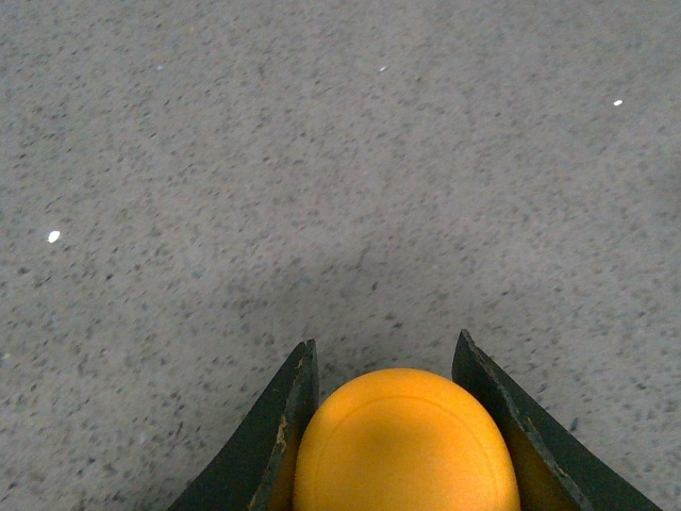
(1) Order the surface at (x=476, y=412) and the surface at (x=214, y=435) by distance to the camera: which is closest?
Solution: The surface at (x=476, y=412)
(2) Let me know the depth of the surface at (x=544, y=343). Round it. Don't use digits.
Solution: Seventeen centimetres
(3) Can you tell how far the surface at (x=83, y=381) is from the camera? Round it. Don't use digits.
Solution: Fourteen centimetres
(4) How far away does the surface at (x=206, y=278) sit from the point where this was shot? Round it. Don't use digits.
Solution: Sixteen centimetres
